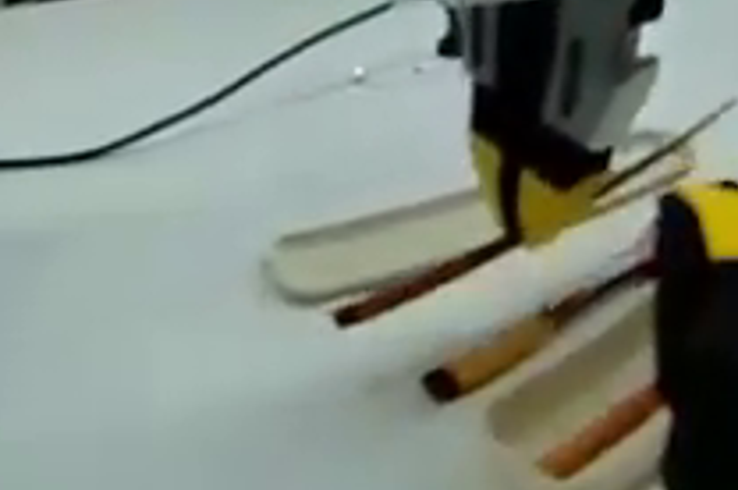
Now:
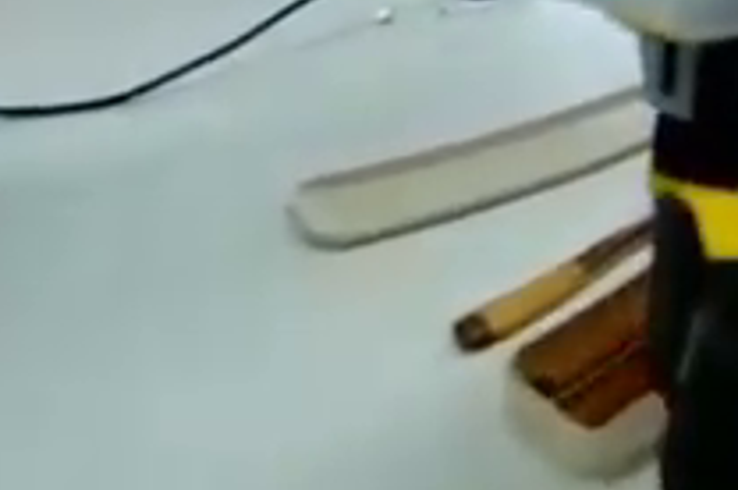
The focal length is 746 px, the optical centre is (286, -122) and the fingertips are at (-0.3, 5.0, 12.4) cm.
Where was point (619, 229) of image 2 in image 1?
[593, 281]
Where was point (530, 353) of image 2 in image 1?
[502, 406]
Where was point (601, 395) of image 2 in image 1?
[573, 447]
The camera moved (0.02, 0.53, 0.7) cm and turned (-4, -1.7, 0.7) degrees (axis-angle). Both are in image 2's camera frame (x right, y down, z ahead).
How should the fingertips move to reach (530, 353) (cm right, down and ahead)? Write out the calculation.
Match in image 1: (502, 406)
Lens distortion: too large to triangulate
Estimated depth: about 18.5 cm
Right of the camera: about 7.4 cm
Down from the camera: about 14.5 cm
From the fingertips = (right, down, depth) - fingertips = (7.4, 14.5, 18.5) - (-0.3, 5.0, 12.4) = (7.7, 9.5, 6.1) cm
Between the fingers? no
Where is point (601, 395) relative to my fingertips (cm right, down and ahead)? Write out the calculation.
Match in image 1: (573, 447)
Lens distortion: too large to triangulate
Estimated depth: about 17.0 cm
Right of the camera: about 9.5 cm
Down from the camera: about 15.6 cm
From the fingertips = (right, down, depth) - fingertips = (9.5, 15.6, 17.0) - (-0.3, 5.0, 12.4) = (9.8, 10.6, 4.6) cm
Between the fingers? no
